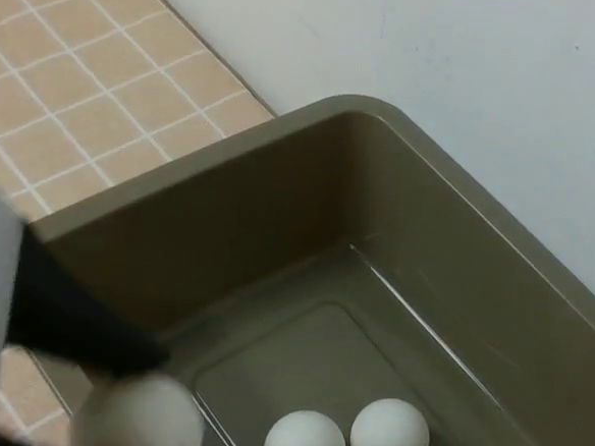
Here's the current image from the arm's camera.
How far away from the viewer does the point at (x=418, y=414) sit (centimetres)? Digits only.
46.4
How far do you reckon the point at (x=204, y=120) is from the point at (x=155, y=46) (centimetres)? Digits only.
8.3
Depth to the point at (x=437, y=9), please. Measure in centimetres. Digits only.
46.6
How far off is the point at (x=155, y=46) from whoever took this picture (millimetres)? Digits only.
690
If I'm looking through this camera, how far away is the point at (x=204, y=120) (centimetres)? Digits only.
64.3
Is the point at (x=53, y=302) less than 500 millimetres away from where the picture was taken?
Yes
